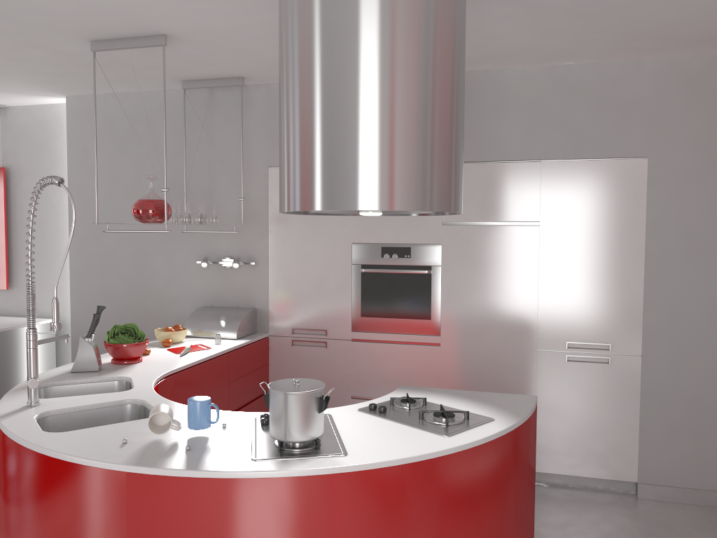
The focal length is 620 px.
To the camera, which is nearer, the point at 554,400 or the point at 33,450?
the point at 33,450

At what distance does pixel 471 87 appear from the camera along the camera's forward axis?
3878 mm

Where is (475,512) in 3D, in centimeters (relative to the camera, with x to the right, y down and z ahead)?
(40, 84, 213)

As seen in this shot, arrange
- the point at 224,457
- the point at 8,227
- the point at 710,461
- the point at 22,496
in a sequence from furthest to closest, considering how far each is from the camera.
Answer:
the point at 8,227 → the point at 710,461 → the point at 22,496 → the point at 224,457

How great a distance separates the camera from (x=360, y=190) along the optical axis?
6.18 ft

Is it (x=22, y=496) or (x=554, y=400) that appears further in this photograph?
(x=554, y=400)

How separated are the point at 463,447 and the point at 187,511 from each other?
899mm

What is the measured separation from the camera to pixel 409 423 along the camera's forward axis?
7.49ft

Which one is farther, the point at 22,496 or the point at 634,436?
the point at 634,436

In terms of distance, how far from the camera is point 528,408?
2.50m

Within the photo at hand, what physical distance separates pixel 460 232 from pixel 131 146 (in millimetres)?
2476

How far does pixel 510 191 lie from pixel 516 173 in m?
0.12

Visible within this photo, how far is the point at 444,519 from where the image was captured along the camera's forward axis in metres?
2.04

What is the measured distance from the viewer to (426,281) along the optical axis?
4.02 m

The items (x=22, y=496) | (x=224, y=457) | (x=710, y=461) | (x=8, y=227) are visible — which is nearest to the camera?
(x=224, y=457)

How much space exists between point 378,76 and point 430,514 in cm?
139

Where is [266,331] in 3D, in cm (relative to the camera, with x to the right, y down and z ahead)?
(-64, 44, 434)

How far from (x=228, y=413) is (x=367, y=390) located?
1862 mm

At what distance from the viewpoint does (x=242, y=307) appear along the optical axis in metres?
4.35

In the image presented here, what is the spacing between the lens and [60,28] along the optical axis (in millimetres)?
3120

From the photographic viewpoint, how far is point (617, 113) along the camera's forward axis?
3.66 meters

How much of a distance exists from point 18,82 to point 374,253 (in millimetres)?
2708

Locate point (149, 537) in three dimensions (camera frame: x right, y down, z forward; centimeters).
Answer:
(-63, 81, 187)
